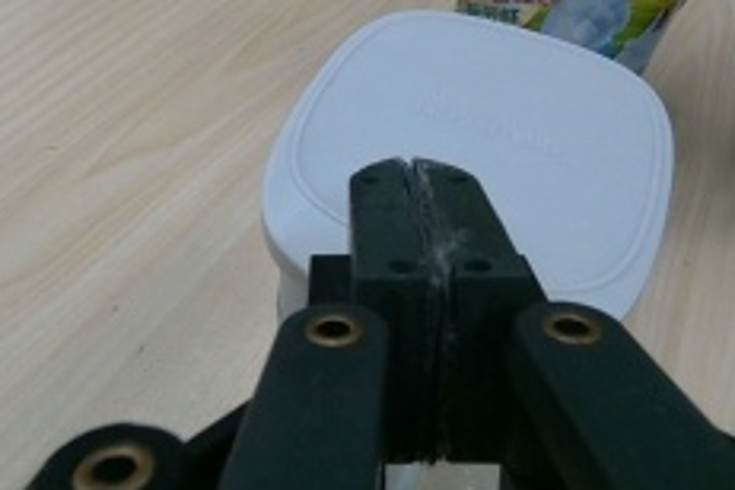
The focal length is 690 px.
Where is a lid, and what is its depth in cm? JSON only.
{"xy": [450, 87], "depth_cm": 14.4}
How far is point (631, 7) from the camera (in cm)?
25.2
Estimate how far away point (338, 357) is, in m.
0.066
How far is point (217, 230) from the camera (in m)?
0.261
